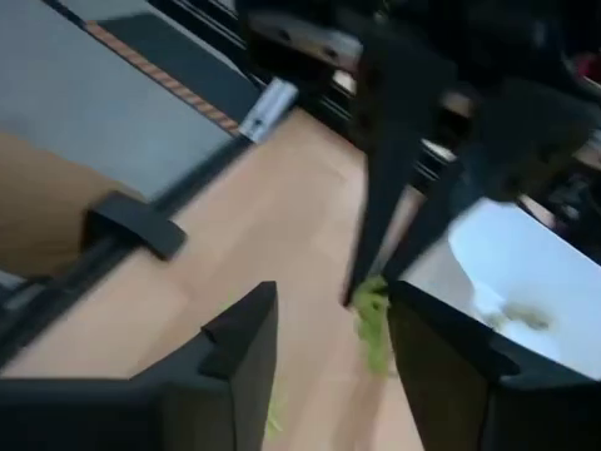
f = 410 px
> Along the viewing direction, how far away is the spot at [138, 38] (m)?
1.963 metres
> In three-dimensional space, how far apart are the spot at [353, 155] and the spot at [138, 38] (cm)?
192.4 centimetres
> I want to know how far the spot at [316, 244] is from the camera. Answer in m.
0.332 metres
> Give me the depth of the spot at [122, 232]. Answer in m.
0.254 metres
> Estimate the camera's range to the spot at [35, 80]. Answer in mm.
1480 millimetres
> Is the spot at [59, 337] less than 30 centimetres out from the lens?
Yep
